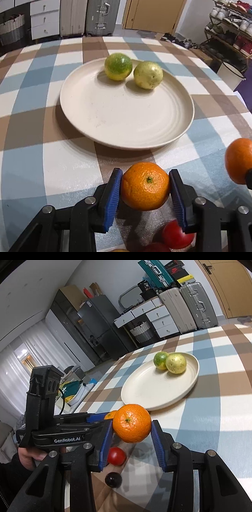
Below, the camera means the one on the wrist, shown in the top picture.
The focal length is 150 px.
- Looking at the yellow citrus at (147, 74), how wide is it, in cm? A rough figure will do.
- I'd estimate 5 cm.
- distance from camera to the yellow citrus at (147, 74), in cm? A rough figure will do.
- Its depth is about 24 cm.
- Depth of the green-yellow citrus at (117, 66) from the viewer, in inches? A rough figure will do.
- The depth is 9 in.
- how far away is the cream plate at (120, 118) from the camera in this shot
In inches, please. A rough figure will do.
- Somewhere near 8 in.
